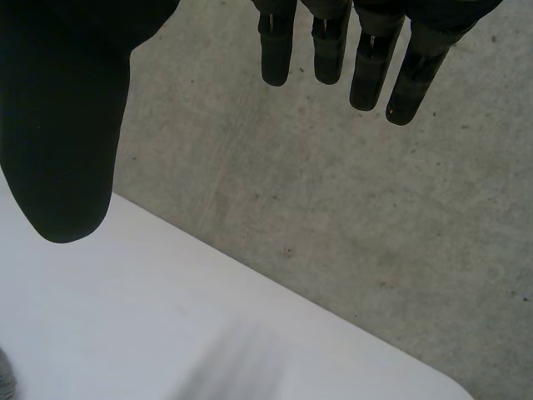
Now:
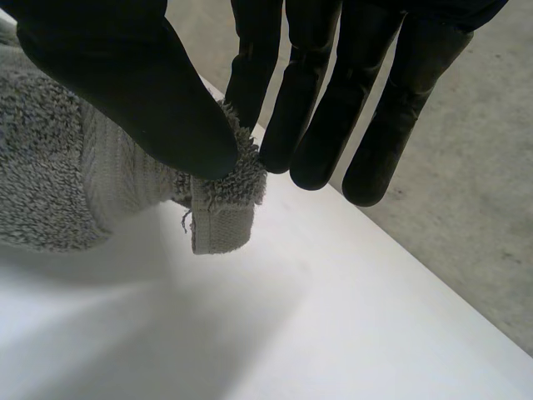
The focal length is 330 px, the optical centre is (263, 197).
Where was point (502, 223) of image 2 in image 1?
[372, 259]
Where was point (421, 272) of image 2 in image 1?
[321, 319]
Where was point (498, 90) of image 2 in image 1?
[339, 155]
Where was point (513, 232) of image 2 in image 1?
[381, 265]
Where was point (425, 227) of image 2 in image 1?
[316, 275]
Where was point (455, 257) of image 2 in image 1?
[346, 295]
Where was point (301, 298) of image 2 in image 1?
out of view
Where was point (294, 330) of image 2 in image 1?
out of view
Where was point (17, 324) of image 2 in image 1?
out of view
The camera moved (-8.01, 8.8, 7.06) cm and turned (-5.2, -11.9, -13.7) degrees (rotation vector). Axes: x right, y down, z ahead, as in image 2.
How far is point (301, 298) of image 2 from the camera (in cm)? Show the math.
Match in image 1: out of view, so can't triangulate
Depth by eye ≈ 30.9 cm
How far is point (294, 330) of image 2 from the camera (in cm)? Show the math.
Match in image 1: out of view, so can't triangulate
Depth by eye ≈ 26.9 cm
